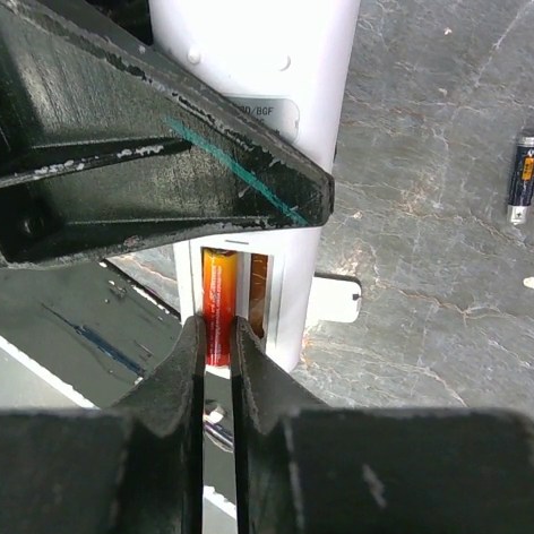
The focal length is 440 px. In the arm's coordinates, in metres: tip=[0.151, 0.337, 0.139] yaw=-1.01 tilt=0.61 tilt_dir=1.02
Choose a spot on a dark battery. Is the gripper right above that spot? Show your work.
Dark battery: at (528, 141)
Where the gripper would land: (217, 326)
Error right in the picture: about 0.117 m
Error up in the picture: about 0.056 m
Picture right, in the arm's axes = (cos(yaw), sin(yaw)) = (cos(-1.01), sin(-1.01)) = (0.532, -0.847)
Picture up, in the arm's axes = (-sin(yaw), cos(yaw)) = (0.847, 0.532)
Move = error right * picture right + error up * picture up = 0.117 * (0.532, -0.847) + 0.056 * (0.847, 0.532) = (0.110, -0.069) m
Target = tip + move = (0.151, 0.337) + (0.110, -0.069) = (0.261, 0.268) m
Length of the move = sqrt(0.110^2 + (-0.069)^2) = 0.130 m
Lined up (within 0.02 m)? 0.130 >= 0.02, so no
